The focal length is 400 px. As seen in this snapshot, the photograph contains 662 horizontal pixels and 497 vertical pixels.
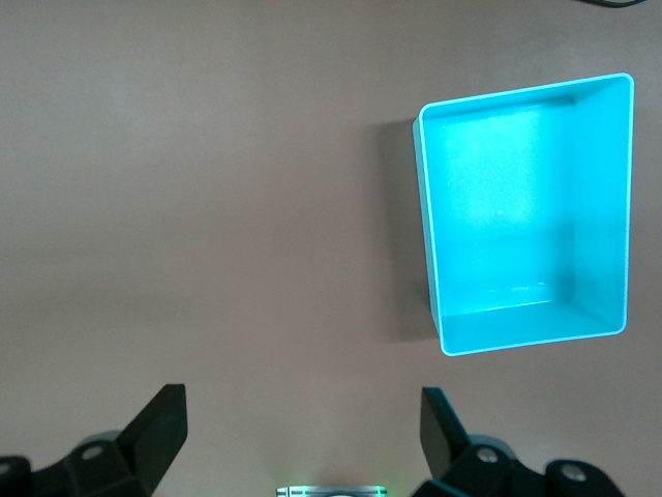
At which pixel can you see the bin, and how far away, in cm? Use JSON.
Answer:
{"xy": [430, 227], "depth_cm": 49.9}

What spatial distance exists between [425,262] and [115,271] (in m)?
0.469

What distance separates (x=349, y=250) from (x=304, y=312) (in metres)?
0.119

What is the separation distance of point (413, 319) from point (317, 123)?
0.324m

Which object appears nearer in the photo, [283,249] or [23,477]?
[23,477]

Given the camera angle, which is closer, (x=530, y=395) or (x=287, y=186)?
(x=287, y=186)

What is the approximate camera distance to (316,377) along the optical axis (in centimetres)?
64.2

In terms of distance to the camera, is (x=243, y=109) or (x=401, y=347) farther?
(x=401, y=347)

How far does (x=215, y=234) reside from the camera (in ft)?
1.933

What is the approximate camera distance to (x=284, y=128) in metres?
0.554

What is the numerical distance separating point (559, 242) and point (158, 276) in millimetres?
599

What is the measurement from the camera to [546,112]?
544 mm

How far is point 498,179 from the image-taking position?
0.566 metres

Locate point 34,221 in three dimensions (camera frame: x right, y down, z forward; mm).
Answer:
(-442, -43, 586)

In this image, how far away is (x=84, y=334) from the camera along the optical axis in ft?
2.062

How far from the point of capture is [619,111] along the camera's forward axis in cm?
45.4

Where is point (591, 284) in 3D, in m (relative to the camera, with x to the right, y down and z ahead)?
(0.358, 0.047, 0.551)

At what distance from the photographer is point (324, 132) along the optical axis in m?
0.554
